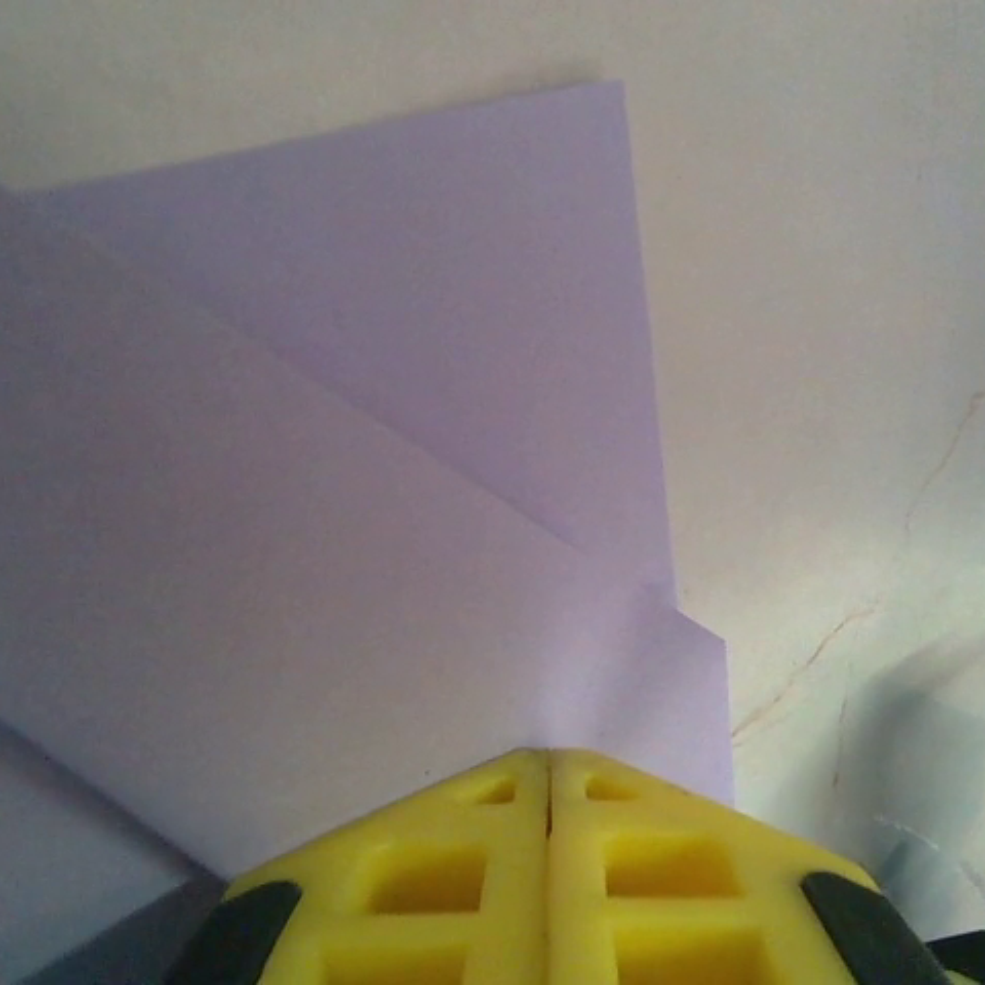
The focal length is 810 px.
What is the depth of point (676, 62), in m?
0.082
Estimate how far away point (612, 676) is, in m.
0.098
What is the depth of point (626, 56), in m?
0.077
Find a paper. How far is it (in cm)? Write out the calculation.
Position in the image: (263, 620)
Endpoints: (100, 789), (341, 402)
Size in pixels = sqrt((341 - 100)**2 + (789 - 402)**2) = 456 px
Physical size ~ 3.5 cm
Distance = focal length * physical size / size in pixels = 810 * 3.5 / 456 = 6.2 cm
